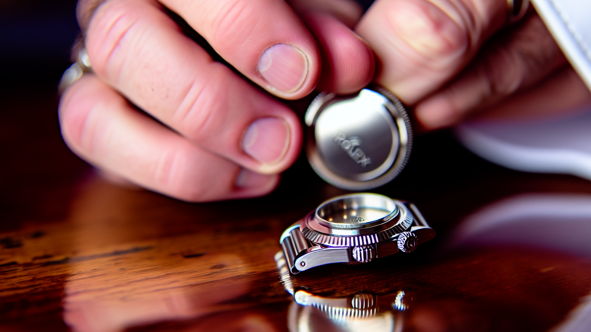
range to the stainless steel watch at (354,231):
15.1 cm.
straight-line distance the stainless steel watch at (354,231) to the watch caseback at (358,138):
4.1 cm.
the watch caseback at (358,138) camera range:
18.5 cm.
pixel (410,9) depth (from camera):
17.7 cm.
sensor-to-pixel (252,171) distance:
19.3 cm.
depth reading for pixel (231,84):
17.6 cm.
